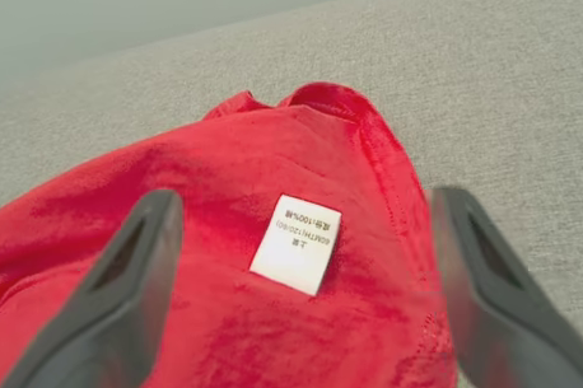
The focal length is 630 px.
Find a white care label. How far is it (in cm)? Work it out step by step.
Position in the image: (298, 243)
Endpoints: (282, 282), (313, 204)
Size in pixels = sqrt((313 - 282)^2 + (282 - 204)^2) = 84 px
Physical size ≈ 3.1 cm
Depth = focal length * physical size / size in pixels = 630 * 3.1 / 84 = 23.2 cm
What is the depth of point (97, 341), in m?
0.077
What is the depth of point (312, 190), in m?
0.243
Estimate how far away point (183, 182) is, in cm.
25.7
